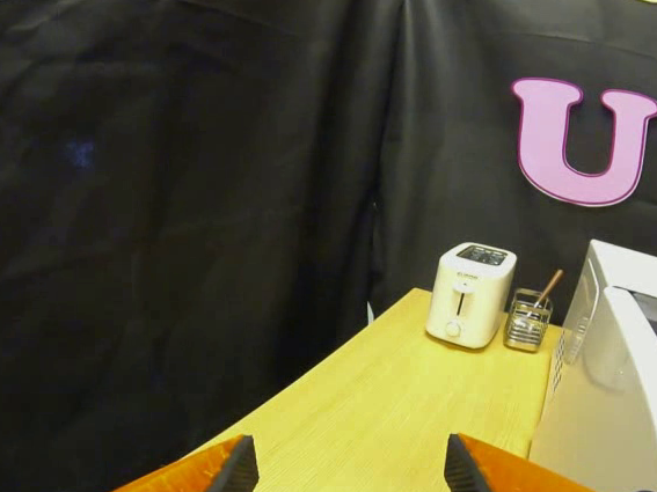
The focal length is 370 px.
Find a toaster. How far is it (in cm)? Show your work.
Location: (471, 293)
Edge pixels: (432, 287), (505, 303)
Size in pixels = √((505 − 432)² + (303 − 287)²) = 75 px
Physical size ≈ 12.9 cm
Distance = focal length × physical size / size in pixels = 370 × 12.9 / 75 = 63.6 cm
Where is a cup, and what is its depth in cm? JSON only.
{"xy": [528, 320], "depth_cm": 61.6}
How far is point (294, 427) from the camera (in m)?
0.39
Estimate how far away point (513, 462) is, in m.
0.10
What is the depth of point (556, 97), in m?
0.61
